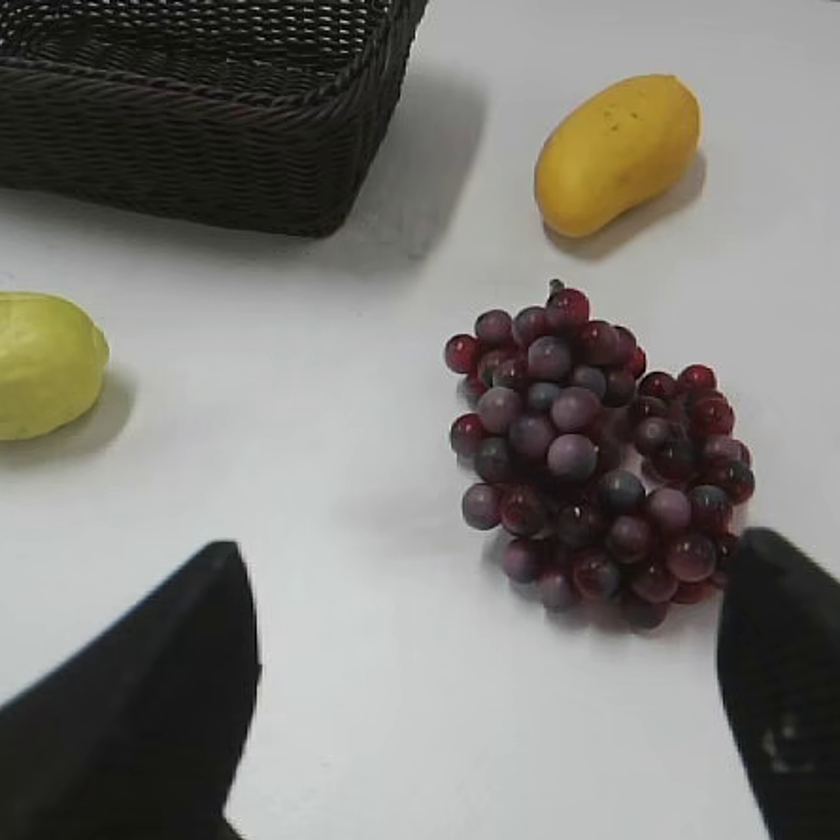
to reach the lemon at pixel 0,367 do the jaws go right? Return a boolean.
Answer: False
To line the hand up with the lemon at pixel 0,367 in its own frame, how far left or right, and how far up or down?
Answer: Left: 214 millimeters; down: 78 millimeters
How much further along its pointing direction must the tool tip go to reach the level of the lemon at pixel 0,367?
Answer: 295 millimeters
